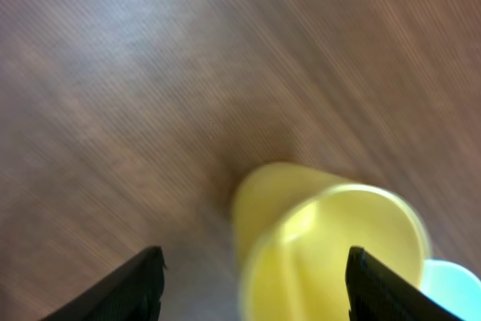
gripper approach offset of the yellow cup at pixel (315, 219)	76 mm
sideways alignment to the yellow cup at pixel (315, 219)	Right: 36 mm
